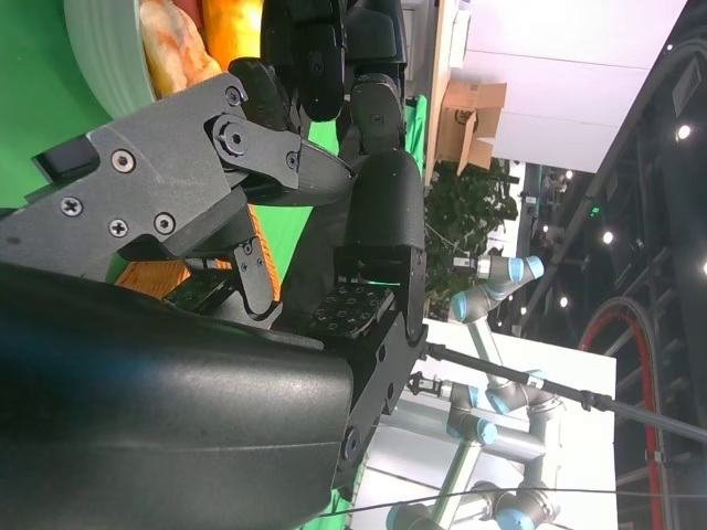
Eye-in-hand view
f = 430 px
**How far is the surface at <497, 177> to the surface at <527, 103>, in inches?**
~77.8 inches

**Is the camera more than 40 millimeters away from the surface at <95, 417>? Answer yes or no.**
Yes

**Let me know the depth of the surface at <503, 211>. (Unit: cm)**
~428.8 centimeters

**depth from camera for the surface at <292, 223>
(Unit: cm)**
~71.8 centimeters

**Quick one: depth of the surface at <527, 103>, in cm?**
~230.6 centimeters

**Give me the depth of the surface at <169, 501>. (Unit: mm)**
~72 millimeters

